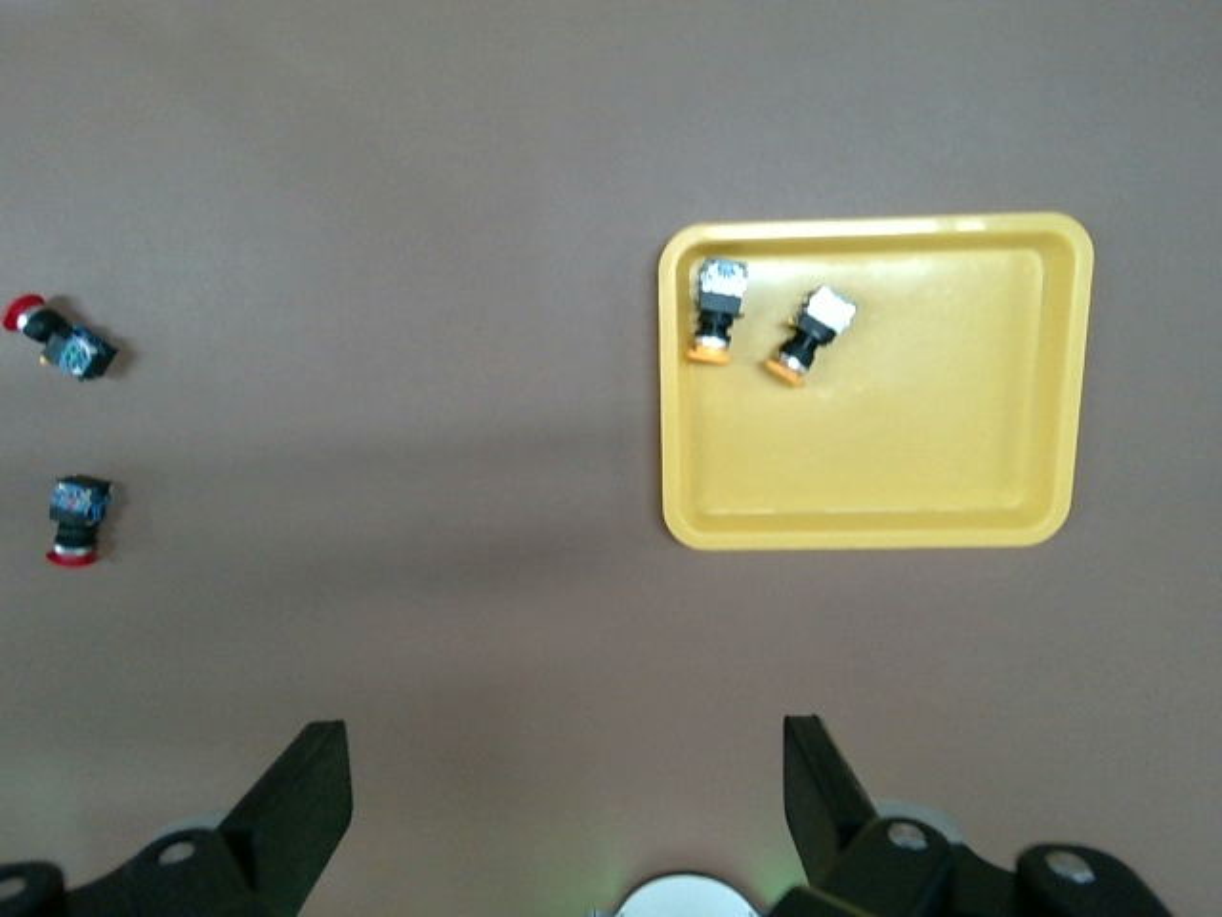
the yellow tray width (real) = 334mm
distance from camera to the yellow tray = 622mm
